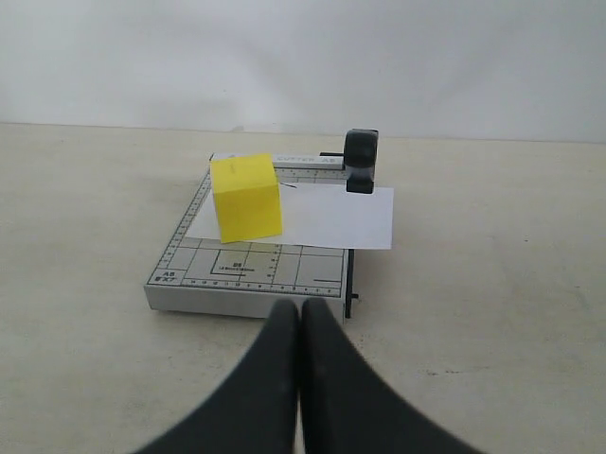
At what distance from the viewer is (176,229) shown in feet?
1.551

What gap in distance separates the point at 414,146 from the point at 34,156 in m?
0.549

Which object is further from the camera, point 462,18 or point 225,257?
point 462,18

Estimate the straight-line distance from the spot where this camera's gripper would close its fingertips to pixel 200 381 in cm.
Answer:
28.8

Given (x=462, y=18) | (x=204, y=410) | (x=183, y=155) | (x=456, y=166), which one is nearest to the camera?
(x=204, y=410)

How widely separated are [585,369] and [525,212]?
202 mm

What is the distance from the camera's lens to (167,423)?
34.9 cm

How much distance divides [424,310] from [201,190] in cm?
27.2

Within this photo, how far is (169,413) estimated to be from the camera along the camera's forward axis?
13.95 inches

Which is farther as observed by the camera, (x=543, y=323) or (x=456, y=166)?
(x=456, y=166)

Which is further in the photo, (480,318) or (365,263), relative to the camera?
(365,263)

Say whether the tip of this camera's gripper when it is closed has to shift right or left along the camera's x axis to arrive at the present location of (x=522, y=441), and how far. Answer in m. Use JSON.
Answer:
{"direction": "right", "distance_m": 0.153}

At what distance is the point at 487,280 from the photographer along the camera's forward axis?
448 millimetres

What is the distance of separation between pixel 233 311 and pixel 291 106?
358mm

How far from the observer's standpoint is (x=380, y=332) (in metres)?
0.405

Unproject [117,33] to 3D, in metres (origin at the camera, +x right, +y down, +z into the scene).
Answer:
(-0.254, -0.241, 0.652)

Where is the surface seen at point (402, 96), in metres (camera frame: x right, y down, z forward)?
(0.139, -0.152, 0.643)

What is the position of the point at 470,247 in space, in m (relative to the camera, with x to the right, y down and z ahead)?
(0.174, 0.042, 0.485)

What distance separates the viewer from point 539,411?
1.121 ft

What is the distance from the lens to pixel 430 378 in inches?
14.49

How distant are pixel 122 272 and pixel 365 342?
257 mm

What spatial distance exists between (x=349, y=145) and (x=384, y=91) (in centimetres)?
33.2

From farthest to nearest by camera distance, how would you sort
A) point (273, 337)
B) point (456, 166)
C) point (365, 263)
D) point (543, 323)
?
point (456, 166) → point (365, 263) → point (543, 323) → point (273, 337)

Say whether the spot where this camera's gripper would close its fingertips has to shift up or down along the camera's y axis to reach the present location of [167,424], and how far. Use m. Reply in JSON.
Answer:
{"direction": "down", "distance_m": 0.129}

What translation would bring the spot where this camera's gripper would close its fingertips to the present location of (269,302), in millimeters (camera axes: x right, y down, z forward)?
(-27, 50, 281)

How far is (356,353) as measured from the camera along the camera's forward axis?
0.294 ft

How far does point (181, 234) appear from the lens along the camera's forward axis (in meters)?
0.465
